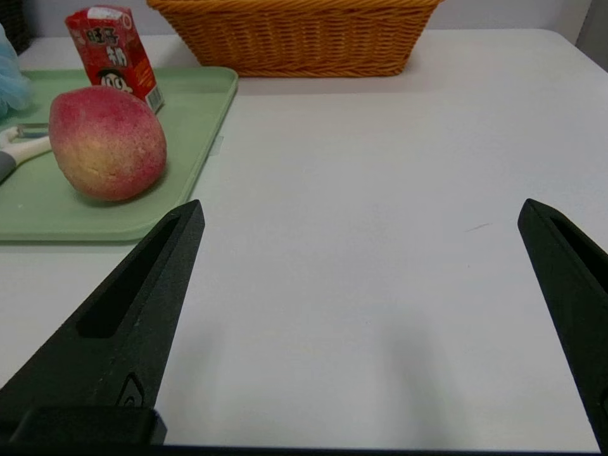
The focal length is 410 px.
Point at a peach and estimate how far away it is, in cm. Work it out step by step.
Pixel: (106, 132)
Endpoints: (94, 86), (122, 199)
Span in the image = √((122 − 94)² + (199 − 86)²) = 116 px
Actual span ≈ 7.4 cm
Depth = focal length × actual span ÷ span in the image = 410 × 7.4 ÷ 116 = 26.2 cm
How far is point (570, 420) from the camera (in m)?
0.176
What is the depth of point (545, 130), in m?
0.354
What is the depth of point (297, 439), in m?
0.174
